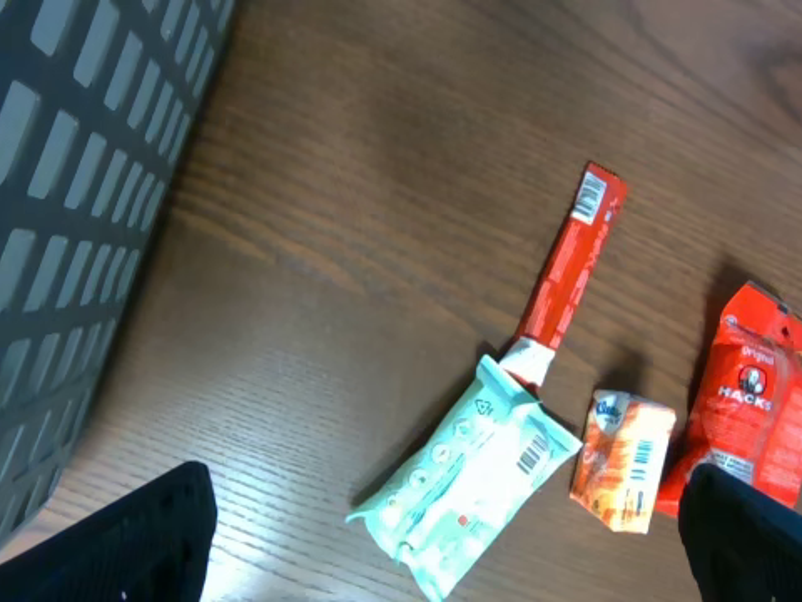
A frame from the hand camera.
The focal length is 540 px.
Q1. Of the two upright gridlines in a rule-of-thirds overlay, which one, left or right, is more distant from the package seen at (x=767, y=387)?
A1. Left.

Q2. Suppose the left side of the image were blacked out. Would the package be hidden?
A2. No.

